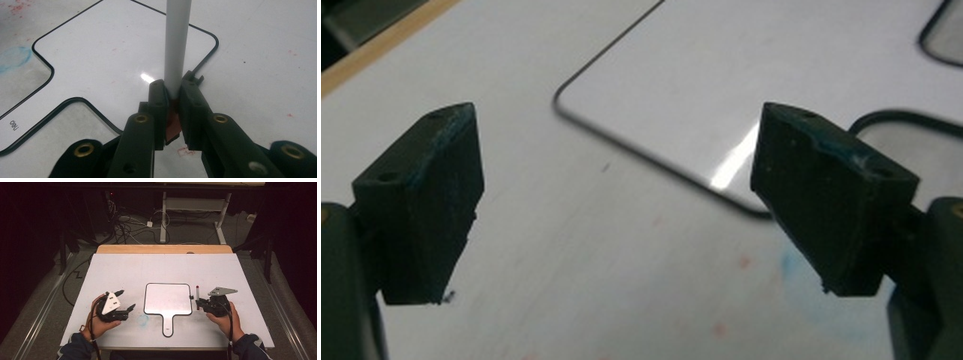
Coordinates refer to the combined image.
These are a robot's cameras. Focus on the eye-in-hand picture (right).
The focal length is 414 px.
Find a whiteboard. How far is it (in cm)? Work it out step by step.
Pixel: (754, 52)
Edges: (602, 128), (926, 20)
Size in the image = √((926 - 602)² + (128 - 20)²) = 342 px
Real size ≈ 18.4 cm
Distance from the camera = focal length × real size / size in the image = 414 × 18.4 / 342 = 22.3 cm
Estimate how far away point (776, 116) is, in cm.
10.1
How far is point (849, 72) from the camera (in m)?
0.210
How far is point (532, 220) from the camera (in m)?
0.208
